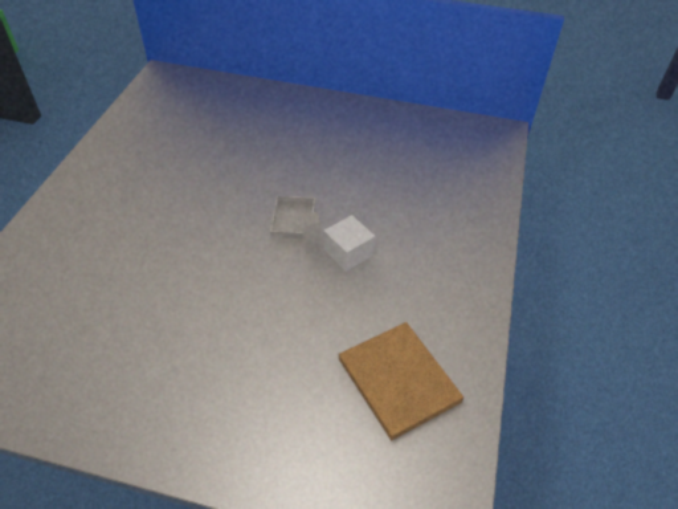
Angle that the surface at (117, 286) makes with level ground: 0 degrees
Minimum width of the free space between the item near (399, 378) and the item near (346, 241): 186 mm
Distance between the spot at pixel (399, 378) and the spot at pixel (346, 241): 323 mm
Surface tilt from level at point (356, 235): 0 degrees
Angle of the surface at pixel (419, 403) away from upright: 90 degrees
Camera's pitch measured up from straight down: 41 degrees
